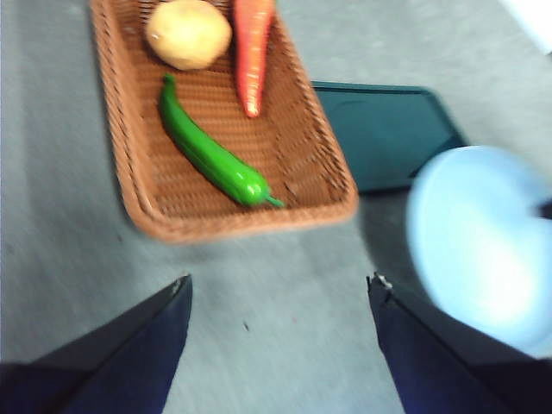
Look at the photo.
In this photo, of the carrot near (251, 52) and the dark green board near (384, 128), the one closer to the camera is the carrot.
The picture puts the potato near (188, 32) at a depth of 37 cm.
The point at (86, 84) sits 37 cm from the camera.
Comparing the point at (132, 331) and the point at (357, 316), the more distant object is the point at (357, 316).
